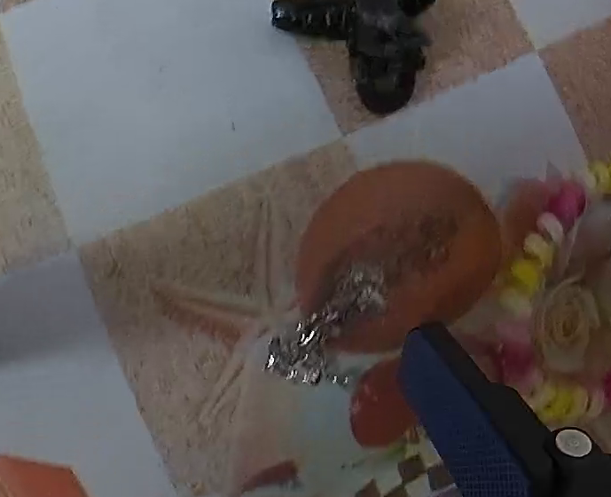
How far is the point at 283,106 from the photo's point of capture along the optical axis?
0.12m

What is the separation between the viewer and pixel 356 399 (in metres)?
0.12

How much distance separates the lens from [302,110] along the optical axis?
0.406ft

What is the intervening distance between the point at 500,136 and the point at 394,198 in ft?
0.12

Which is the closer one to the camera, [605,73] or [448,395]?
[448,395]

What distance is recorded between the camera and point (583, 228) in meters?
0.14

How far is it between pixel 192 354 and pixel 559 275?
3.70 inches

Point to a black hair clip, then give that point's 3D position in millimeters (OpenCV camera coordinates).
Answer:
(368,34), at (15, -45, 111)

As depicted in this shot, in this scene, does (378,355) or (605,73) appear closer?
(378,355)

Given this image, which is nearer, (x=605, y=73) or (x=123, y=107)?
(x=123, y=107)

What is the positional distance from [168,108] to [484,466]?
98 millimetres

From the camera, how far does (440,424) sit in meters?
0.10

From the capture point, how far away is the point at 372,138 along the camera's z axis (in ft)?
0.41

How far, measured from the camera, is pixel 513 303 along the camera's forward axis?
13.1 centimetres

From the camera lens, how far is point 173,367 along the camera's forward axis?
11.4 cm

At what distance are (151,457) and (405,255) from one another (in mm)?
72

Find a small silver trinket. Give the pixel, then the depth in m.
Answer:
(329, 322), 0.121 m

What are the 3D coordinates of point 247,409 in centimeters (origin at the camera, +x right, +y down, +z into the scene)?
(-1.1, 3.5, 11.7)

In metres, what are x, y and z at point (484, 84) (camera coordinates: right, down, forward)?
(0.048, -0.040, 0.134)
